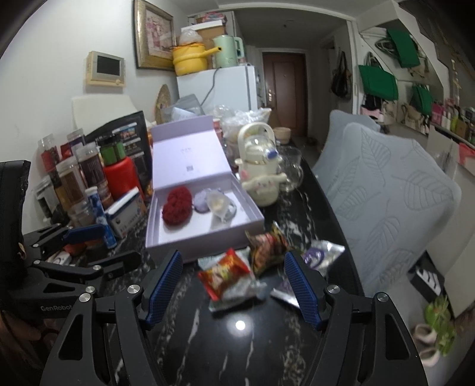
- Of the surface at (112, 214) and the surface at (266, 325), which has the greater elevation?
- the surface at (112, 214)
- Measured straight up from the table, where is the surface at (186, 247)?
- 3.7 centimeters
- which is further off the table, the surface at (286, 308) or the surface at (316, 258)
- the surface at (316, 258)
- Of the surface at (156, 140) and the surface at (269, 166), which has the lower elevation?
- the surface at (269, 166)
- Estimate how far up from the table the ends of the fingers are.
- 16.5 centimeters
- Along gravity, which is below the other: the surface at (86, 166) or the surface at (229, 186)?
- the surface at (229, 186)
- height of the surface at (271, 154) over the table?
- 13.8 centimeters
